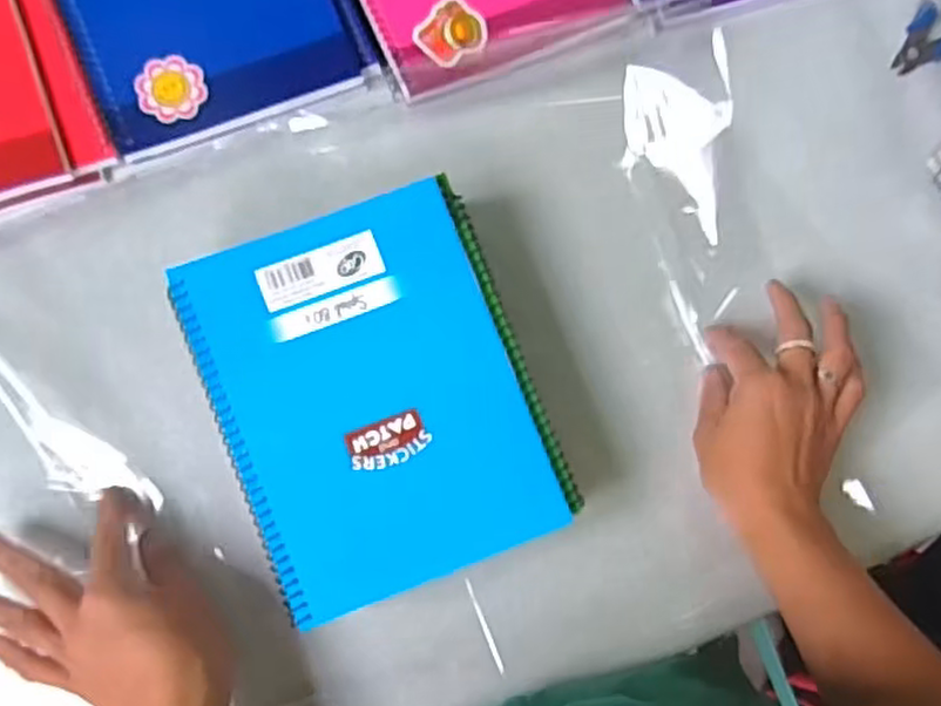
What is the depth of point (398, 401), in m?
0.412
